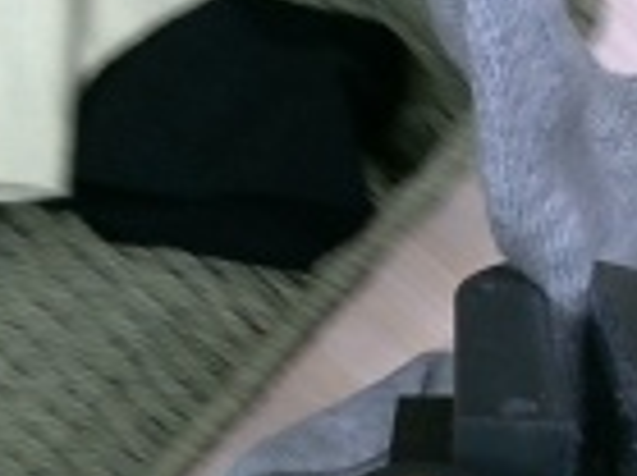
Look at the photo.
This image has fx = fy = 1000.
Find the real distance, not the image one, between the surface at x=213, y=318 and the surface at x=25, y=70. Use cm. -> 9.4 centimeters or so.
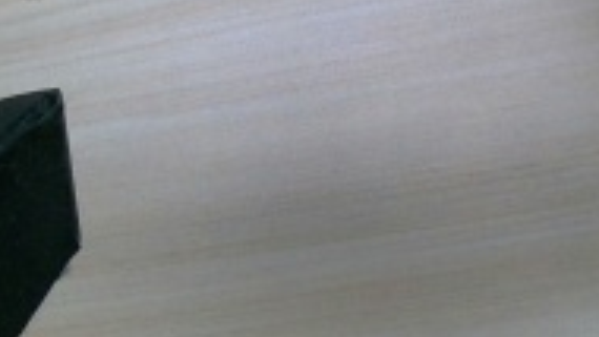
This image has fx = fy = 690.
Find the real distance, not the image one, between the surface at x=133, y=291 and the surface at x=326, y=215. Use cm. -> 5.2 centimeters or so.
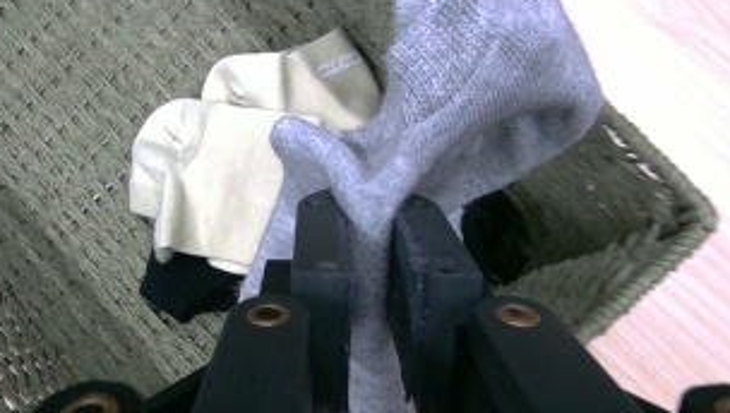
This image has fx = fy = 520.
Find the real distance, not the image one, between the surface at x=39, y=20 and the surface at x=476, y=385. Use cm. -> 33.4 centimeters or so.
